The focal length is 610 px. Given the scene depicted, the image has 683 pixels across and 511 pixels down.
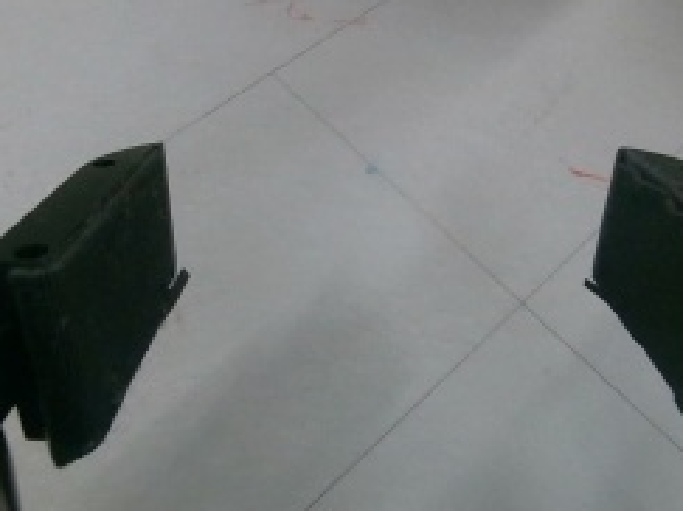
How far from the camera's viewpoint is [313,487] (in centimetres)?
12.7

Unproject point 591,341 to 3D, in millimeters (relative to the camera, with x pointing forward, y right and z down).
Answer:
(146, 60, 21)

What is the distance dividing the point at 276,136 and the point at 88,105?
0.052 meters

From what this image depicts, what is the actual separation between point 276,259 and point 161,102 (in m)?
0.057

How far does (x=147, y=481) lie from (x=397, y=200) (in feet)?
0.292

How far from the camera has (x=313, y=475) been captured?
12.8 centimetres

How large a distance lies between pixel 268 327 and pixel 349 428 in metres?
0.030

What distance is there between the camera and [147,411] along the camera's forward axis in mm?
131

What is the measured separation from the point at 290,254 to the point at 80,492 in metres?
0.069

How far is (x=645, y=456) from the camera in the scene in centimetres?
13.5

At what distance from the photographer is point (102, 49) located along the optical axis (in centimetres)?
17.5

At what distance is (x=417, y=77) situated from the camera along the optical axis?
0.594 feet

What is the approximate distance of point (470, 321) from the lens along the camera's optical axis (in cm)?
14.7

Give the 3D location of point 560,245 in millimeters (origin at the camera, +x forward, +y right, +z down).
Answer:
(159, 57, -3)

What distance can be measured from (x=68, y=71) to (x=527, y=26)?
0.460 feet

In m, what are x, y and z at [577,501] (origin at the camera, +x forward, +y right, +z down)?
(0.130, 0.050, 0.052)

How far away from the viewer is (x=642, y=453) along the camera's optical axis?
13.5 cm

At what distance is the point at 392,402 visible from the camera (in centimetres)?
13.6
